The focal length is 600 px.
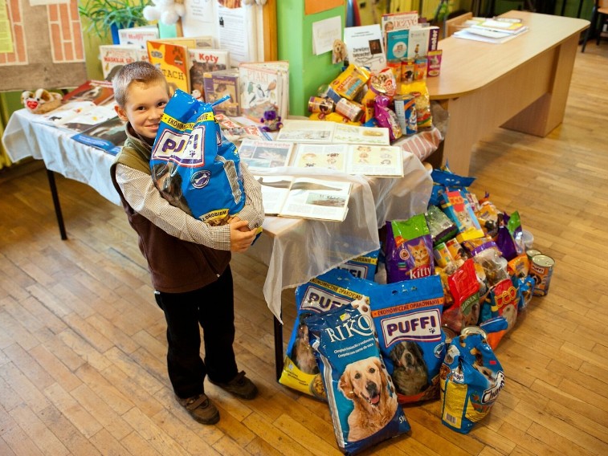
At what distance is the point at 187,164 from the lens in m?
1.51

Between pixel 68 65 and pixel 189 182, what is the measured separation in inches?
77.4

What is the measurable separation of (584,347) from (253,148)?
1.50 m

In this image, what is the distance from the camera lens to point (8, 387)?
7.26ft

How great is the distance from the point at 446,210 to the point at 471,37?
1.61 metres

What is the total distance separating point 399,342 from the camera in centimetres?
203

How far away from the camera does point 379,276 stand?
95.0 inches

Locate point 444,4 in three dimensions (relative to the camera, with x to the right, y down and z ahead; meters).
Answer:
(1.34, -2.13, 5.74)

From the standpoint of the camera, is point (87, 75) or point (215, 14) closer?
point (215, 14)

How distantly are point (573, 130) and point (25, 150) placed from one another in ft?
11.7

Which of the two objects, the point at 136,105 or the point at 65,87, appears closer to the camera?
the point at 136,105

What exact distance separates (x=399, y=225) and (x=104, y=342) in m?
1.26

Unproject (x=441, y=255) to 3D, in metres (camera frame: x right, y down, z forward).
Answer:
(0.56, 0.11, 2.46)

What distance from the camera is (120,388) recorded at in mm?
2200

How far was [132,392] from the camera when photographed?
2.18 meters

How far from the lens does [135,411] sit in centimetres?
210

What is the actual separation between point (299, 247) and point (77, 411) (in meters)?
0.98

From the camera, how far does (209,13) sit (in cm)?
265

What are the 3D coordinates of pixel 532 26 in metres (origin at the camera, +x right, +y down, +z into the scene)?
(1.50, -1.32, 3.94)

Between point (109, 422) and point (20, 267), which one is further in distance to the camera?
point (20, 267)

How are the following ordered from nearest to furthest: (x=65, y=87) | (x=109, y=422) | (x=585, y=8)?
1. (x=109, y=422)
2. (x=65, y=87)
3. (x=585, y=8)

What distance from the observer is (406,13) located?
2911 millimetres

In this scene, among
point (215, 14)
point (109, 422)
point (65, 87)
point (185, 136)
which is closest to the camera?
point (185, 136)
